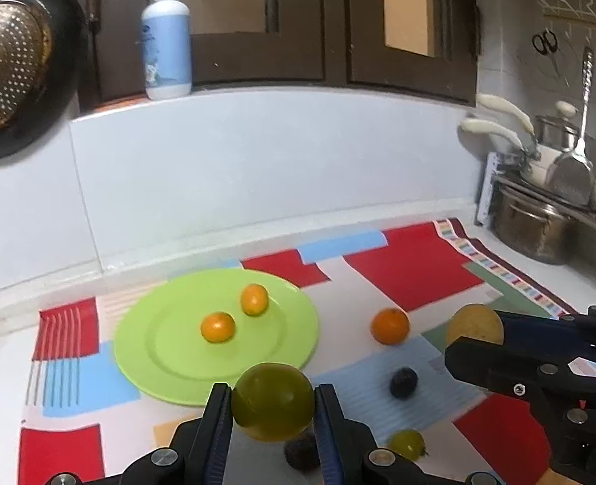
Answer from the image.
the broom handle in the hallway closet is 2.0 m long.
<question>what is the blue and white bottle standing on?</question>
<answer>the ledge below the window</answer>
<question>how far is it pixel [529, 334] to the green citrus at [273, 402]
Use centimeters. Answer in JSON.</question>
<answer>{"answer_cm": 11.9}</answer>
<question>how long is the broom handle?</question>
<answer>2.0 m</answer>
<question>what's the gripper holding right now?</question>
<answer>a round green fruit</answer>
<question>Quick one: the green plate at [164, 363] nearer the lens than pixel [350, 51]? Answer in JSON.</question>
<answer>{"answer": true}</answer>
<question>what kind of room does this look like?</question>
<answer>a kitchen</answer>
<question>Looking from the camera, how much further away is pixel [54, 148] than the green citrus at [273, 402], in centimeters? Answer in JSON.</question>
<answer>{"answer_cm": 22.1}</answer>
